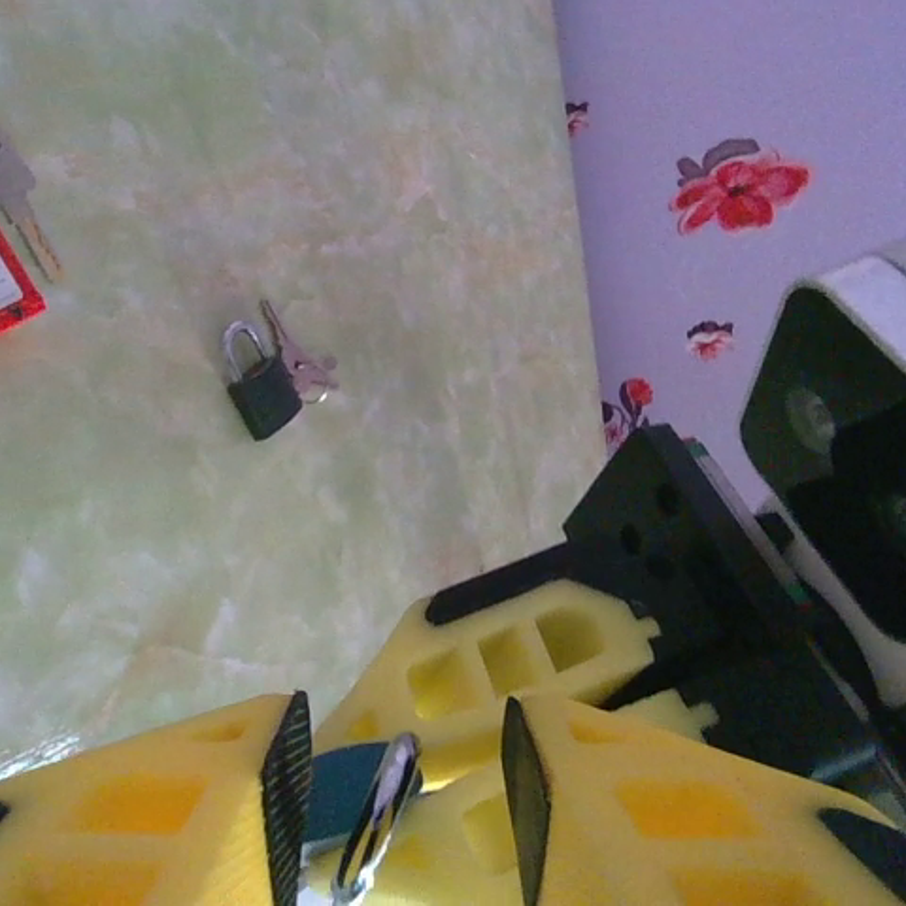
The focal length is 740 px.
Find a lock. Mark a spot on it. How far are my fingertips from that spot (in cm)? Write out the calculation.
Where the fingertips would meet: pixel (408, 684), depth ≈ 9.5 cm
Lock: pixel (263, 395), depth ≈ 33.3 cm
Ahead = object depth − fingertip depth = 33.3 − 9.5 = 23.8 cm
Right of the fingertips ≈ -6.2 cm
Down from the fingertips ≈ -5.5 cm
Straight-line distance = √(ahead² + right² + down²) = √(23.8² + (-6.2)² + (-5.5)²) = 25.2 cm
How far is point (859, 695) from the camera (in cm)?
12.8
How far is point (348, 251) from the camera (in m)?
0.411
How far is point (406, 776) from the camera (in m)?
0.114
